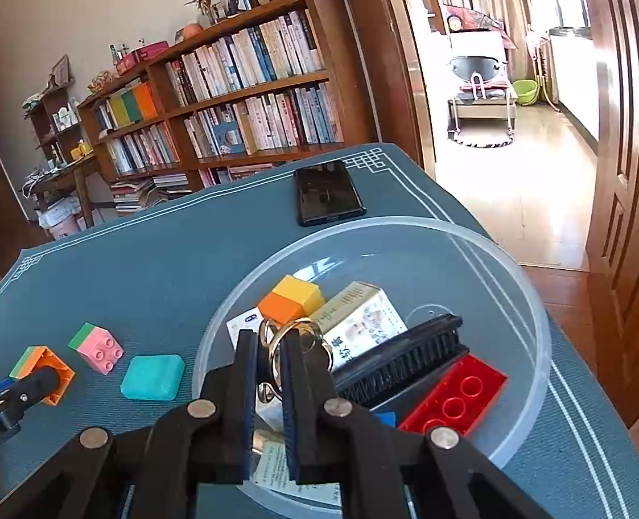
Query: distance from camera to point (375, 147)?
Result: 22 in.
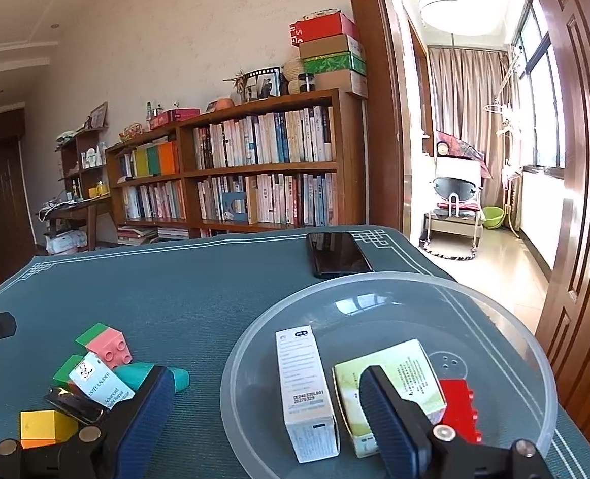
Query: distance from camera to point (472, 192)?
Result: 101 in.
